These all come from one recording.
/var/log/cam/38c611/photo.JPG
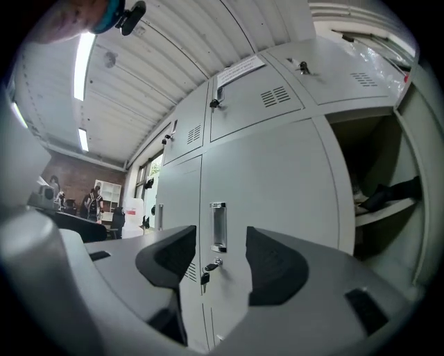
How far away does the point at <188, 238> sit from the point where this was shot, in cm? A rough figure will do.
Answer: 8
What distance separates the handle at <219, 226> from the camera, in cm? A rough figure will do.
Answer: 22
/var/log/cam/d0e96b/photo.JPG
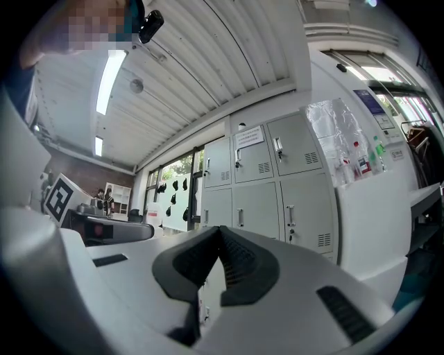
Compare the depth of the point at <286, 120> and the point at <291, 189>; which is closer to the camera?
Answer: point at <291, 189>
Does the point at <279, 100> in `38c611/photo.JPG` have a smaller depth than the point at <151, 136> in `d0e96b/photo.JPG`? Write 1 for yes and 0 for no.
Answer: 1
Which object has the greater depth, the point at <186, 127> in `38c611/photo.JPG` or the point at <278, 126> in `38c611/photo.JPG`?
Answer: point at <186, 127> in `38c611/photo.JPG`
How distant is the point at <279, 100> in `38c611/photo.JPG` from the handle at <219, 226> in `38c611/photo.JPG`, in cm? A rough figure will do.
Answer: 34
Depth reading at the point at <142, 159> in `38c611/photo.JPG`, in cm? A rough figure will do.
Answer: 281
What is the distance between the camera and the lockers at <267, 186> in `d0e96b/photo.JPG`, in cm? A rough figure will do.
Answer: 60
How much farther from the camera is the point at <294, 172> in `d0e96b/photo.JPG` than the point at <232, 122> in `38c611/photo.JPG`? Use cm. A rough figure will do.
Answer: 26
